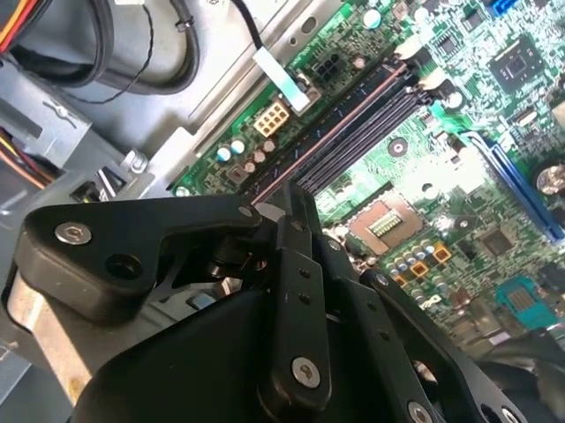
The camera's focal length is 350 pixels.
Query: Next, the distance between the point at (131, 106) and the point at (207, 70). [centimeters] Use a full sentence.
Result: The actual distance between the point at (131, 106) and the point at (207, 70) is close to 5.3 centimeters.
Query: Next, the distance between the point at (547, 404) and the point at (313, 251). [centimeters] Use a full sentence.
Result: The actual distance between the point at (547, 404) and the point at (313, 251) is close to 17.4 centimeters.
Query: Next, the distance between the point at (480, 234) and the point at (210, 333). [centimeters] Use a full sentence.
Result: The actual distance between the point at (480, 234) and the point at (210, 333) is close to 22.6 centimeters.
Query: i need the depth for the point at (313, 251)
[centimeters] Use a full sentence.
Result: The camera is separated from the point at (313, 251) by 12.0 centimeters.
